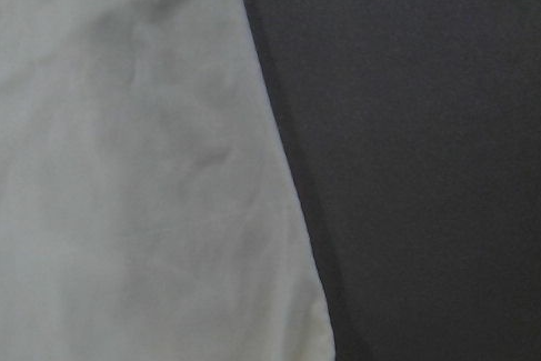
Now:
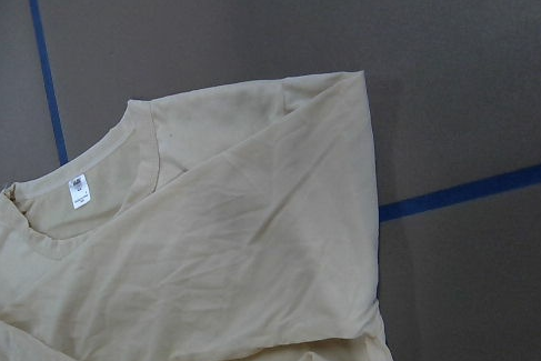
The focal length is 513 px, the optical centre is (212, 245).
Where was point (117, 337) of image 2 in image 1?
out of view
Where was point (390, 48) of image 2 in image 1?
out of view
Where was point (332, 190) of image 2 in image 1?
out of view
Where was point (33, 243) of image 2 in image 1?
out of view
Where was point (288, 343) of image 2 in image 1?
out of view
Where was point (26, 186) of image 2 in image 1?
out of view
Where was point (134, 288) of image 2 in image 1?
out of view
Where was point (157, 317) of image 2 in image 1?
out of view
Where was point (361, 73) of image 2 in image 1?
out of view
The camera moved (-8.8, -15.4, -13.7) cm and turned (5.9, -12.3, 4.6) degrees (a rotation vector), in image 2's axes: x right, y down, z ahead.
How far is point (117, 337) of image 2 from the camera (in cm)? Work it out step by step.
In image 1: out of view, so can't triangulate
Estimated depth ≈ 42.2 cm
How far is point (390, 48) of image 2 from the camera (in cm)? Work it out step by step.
In image 1: out of view, so can't triangulate
Estimated depth ≈ 31.8 cm
